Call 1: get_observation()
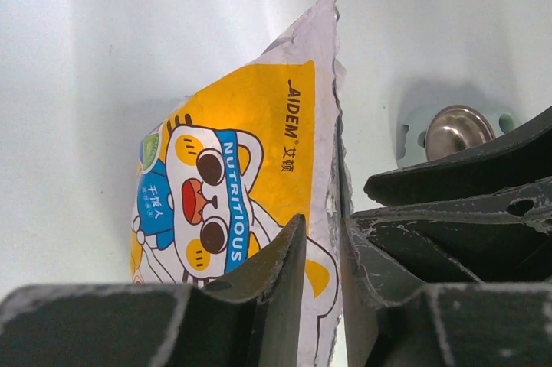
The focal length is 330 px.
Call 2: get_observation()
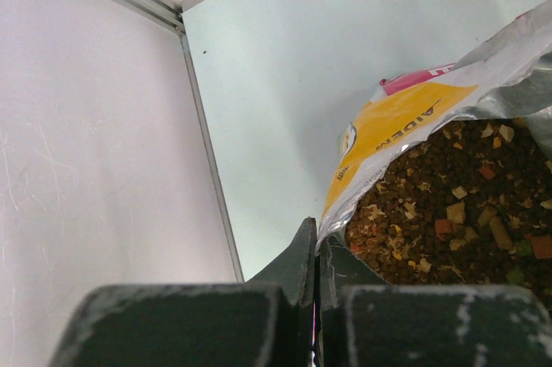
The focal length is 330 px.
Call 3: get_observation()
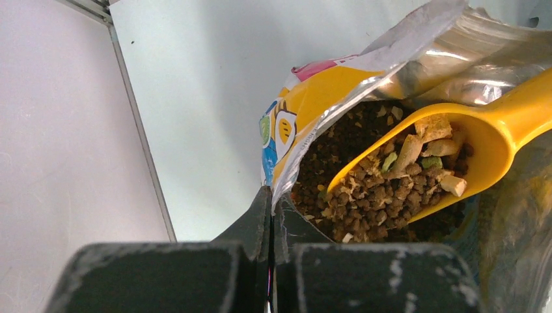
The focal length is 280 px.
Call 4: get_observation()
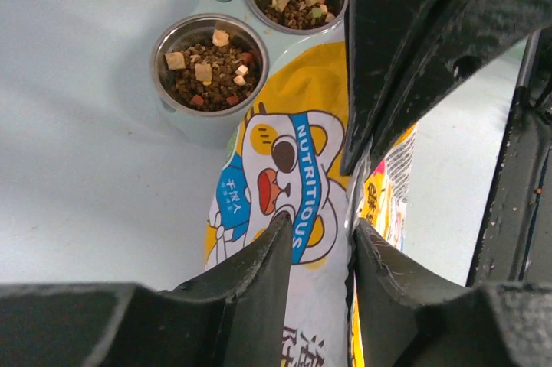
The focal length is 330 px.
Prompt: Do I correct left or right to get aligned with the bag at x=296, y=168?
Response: Left.

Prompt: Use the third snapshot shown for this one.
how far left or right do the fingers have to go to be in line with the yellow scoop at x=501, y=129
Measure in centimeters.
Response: Right 11.6 cm.

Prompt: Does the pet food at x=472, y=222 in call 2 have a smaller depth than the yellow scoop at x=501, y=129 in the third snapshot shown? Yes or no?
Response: No.

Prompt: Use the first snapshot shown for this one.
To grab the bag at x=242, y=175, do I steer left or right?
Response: Left.

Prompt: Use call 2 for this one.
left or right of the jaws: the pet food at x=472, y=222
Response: Right.

